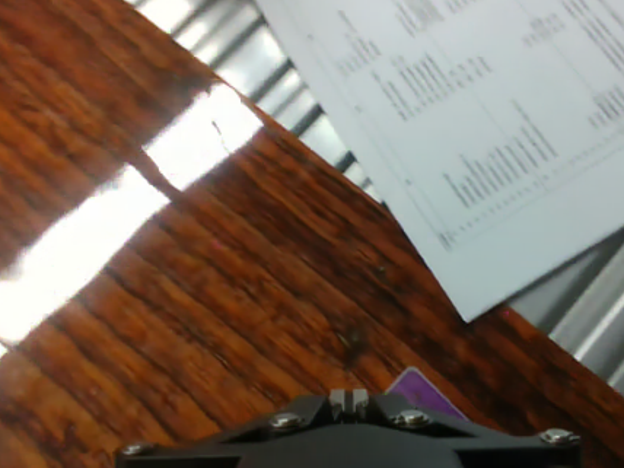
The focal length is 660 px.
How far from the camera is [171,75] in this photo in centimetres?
46.0

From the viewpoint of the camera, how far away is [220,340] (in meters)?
0.40

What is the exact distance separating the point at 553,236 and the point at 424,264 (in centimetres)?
7.8

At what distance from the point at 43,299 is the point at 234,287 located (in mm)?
120

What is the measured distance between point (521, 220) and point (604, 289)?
0.06m

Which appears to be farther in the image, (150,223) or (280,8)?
(280,8)

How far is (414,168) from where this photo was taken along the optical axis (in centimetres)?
41.0

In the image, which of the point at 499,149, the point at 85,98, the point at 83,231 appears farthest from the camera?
the point at 85,98

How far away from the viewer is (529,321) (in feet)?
1.23

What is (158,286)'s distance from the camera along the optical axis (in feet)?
1.36

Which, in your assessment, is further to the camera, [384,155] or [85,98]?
[85,98]

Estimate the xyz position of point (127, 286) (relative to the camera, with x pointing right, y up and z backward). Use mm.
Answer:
(-113, -32, -419)

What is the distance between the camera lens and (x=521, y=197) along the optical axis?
1.292ft

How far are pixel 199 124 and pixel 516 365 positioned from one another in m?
0.25

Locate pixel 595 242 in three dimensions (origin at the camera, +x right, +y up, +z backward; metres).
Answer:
(0.168, -0.005, -0.379)

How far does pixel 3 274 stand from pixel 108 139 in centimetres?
10.8

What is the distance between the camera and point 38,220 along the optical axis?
442 mm

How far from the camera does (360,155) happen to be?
419 millimetres

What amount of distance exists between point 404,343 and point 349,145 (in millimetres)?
131

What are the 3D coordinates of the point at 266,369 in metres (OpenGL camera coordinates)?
(-0.027, -0.079, -0.390)

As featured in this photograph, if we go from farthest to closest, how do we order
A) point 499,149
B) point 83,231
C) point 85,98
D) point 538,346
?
point 85,98
point 83,231
point 499,149
point 538,346

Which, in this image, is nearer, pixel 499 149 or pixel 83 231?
pixel 499 149

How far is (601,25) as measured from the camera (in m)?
0.42
